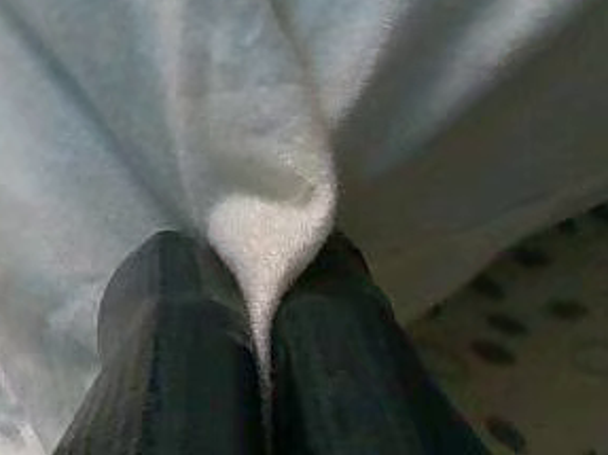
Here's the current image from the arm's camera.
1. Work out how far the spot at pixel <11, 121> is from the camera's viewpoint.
About 10.8 centimeters.
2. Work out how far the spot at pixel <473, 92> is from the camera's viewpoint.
About 8.6 centimeters.
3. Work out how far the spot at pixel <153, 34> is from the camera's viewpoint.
About 7.9 centimeters.
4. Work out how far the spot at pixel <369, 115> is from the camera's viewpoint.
About 8.3 centimeters.
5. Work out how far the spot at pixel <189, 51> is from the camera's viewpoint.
About 7.8 centimeters.
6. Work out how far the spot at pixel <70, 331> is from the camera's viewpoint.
About 12.1 centimeters.
